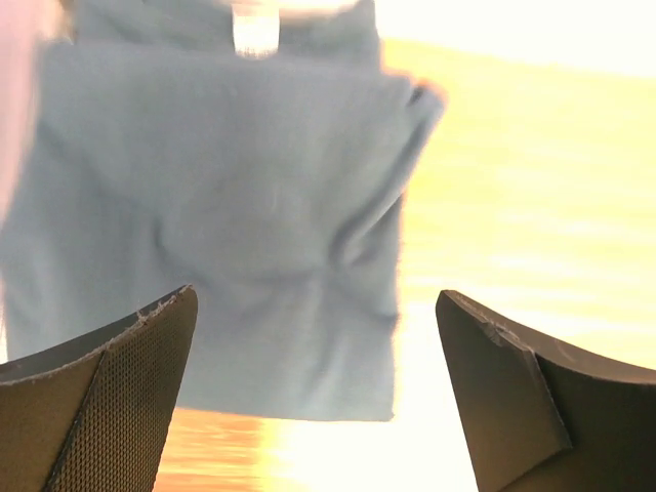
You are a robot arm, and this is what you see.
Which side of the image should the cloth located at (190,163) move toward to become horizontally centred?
right
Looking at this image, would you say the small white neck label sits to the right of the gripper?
no
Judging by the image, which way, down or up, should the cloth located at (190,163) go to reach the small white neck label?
up
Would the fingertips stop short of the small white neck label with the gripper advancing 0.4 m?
no
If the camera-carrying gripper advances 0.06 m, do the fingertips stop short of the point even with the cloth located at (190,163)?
yes
